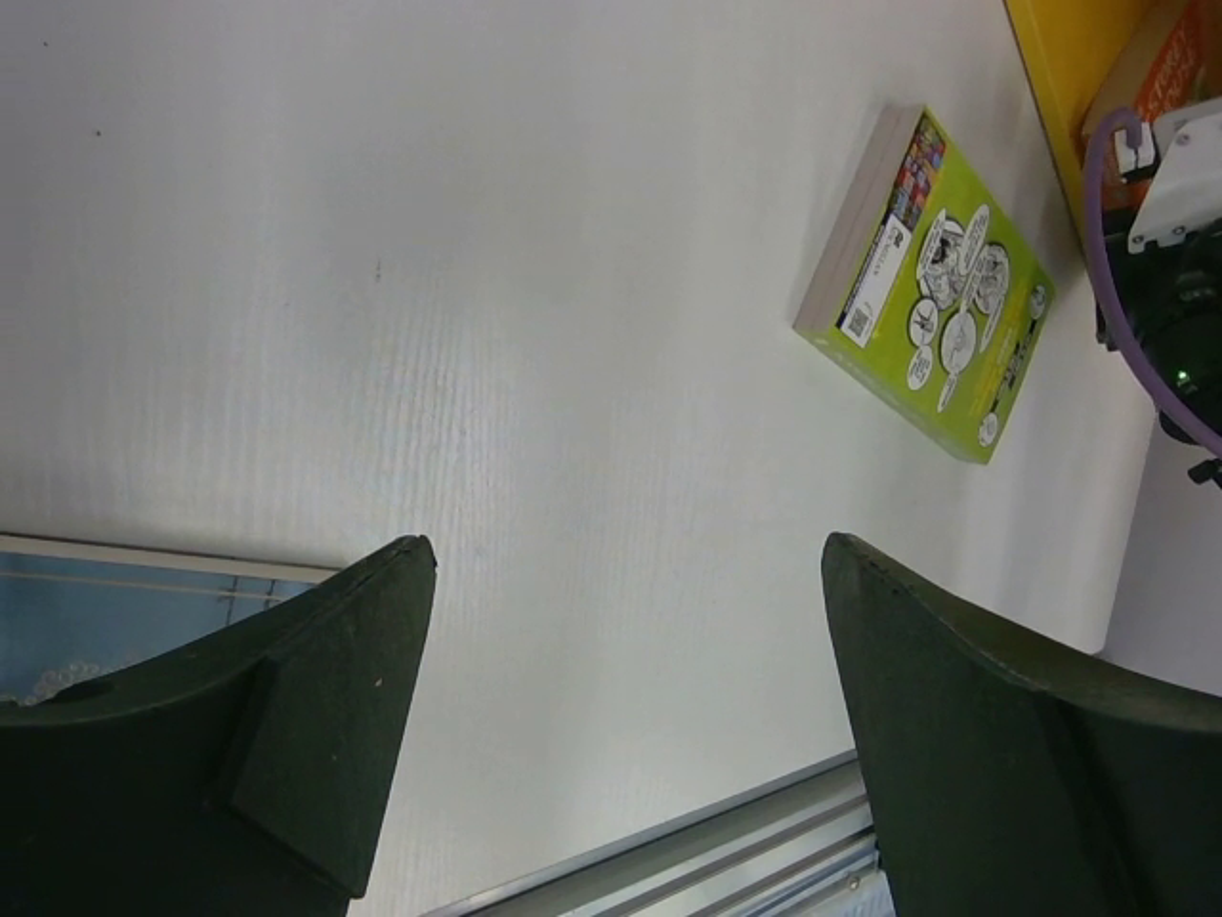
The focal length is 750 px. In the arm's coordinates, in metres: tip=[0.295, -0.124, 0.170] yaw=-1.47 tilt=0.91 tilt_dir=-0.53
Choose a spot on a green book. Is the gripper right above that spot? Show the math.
Green book: pixel (927, 300)
Going straight down, the gripper lands at: (375, 452)
Error right in the image ≈ 0.300 m
Error up in the image ≈ 0.057 m
Image right, in the arm's axes = (cos(yaw), sin(yaw)) = (cos(-1.47), sin(-1.47)) = (0.101, -0.995)
Image up, in the arm's axes = (-sin(yaw), cos(yaw)) = (0.995, 0.101)
Move = error right × image right + error up × image up = 0.300 × (0.101, -0.995) + 0.057 × (0.995, 0.101) = (0.087, -0.293) m
New position = tip + move = (0.295, -0.124) + (0.087, -0.293) = (0.382, -0.417) m
Distance to move = √(0.087² + (-0.293)²) = 0.306 m
Lined up (within 0.02 m)? 0.306 ≥ 0.02, so no
